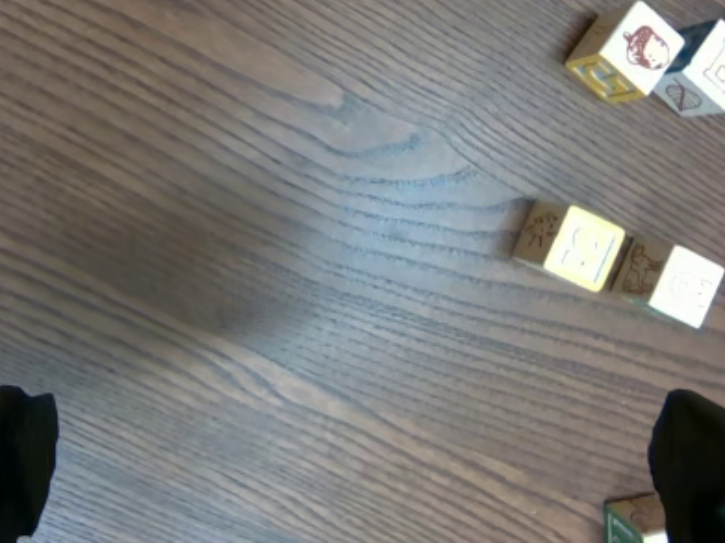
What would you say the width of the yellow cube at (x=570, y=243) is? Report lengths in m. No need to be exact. 0.04
